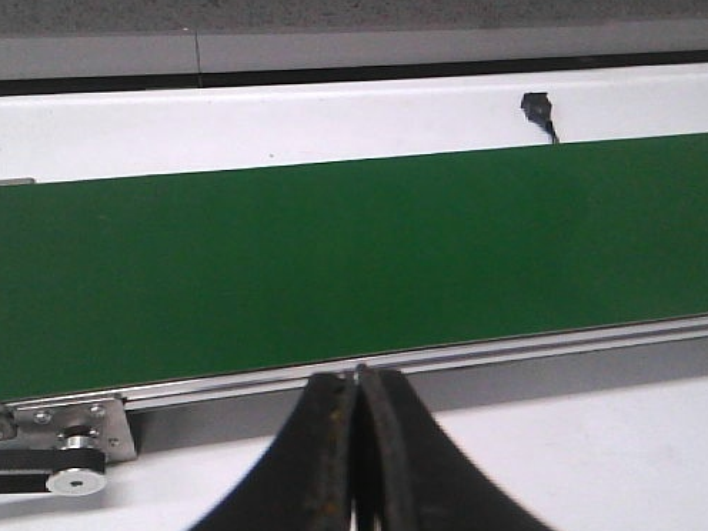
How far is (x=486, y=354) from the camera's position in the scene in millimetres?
378

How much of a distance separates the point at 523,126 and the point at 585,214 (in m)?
0.188

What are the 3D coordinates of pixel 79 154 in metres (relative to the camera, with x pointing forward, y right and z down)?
(0.541, -0.212, -0.085)

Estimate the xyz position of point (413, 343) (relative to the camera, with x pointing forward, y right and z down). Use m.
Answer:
(0.368, 0.031, 0.041)

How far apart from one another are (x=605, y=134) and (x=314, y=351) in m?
0.372

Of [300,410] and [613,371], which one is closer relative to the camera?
[300,410]

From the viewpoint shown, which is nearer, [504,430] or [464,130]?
[504,430]

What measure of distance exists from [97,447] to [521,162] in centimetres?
30.9

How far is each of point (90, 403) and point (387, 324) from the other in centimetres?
15.3

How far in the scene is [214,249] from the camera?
40.2 centimetres

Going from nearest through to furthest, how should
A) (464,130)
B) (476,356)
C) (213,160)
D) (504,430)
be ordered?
1. (476,356)
2. (504,430)
3. (213,160)
4. (464,130)

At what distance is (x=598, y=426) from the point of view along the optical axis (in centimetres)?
42.2

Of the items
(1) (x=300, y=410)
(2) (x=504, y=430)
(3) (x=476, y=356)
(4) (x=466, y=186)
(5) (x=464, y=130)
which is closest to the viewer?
(1) (x=300, y=410)

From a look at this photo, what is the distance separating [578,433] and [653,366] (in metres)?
0.076

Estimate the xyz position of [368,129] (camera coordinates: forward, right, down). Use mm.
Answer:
(586, 13, -114)

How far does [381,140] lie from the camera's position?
57.8cm

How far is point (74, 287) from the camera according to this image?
37.9cm

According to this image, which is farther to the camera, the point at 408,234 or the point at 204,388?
the point at 408,234

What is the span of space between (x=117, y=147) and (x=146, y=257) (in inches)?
7.53

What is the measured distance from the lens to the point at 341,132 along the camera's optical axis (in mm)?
582

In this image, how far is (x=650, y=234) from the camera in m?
0.429

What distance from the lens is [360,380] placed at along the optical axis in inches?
4.50

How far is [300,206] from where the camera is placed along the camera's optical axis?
0.428 meters
